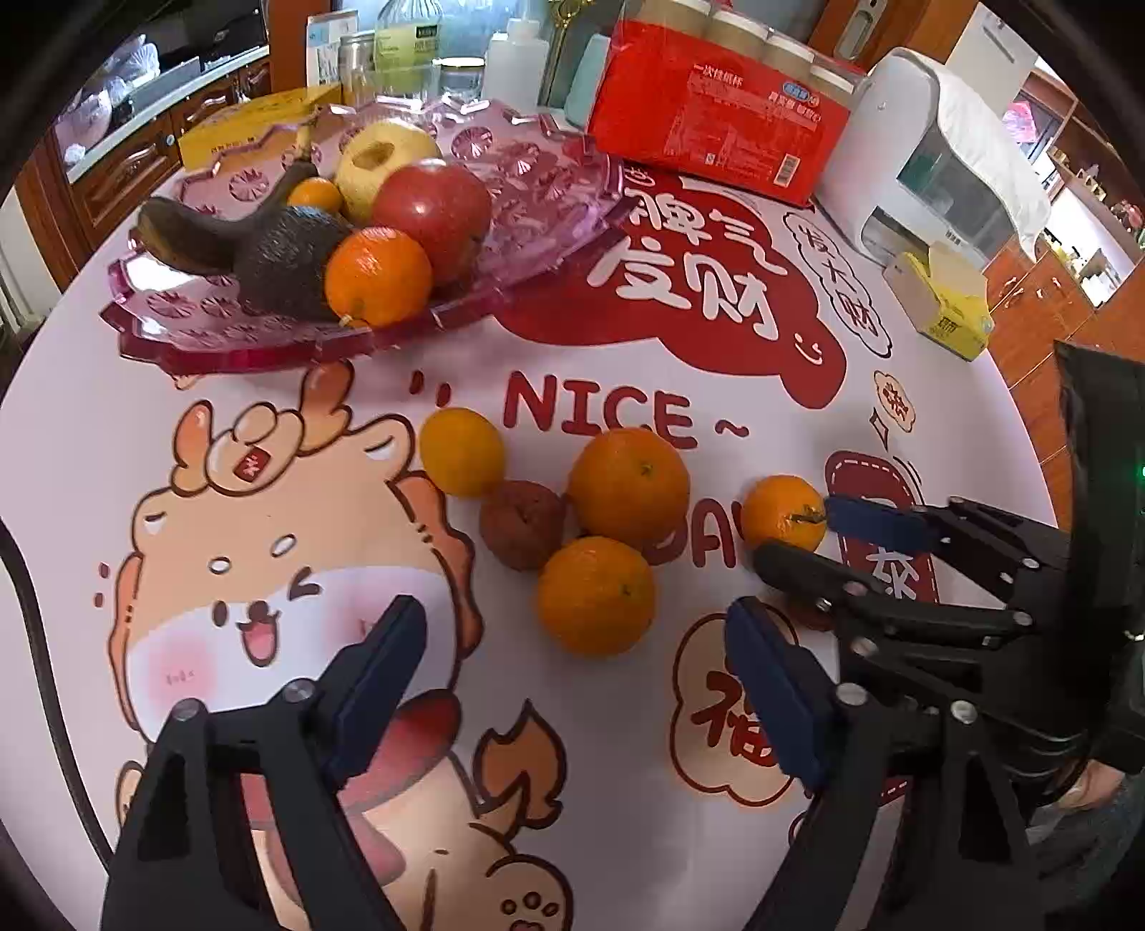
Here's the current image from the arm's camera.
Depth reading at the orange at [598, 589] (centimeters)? 13.2 cm.
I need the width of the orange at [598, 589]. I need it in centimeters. 3.8 cm.
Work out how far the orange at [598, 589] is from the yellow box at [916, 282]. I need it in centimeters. 49.9 cm.
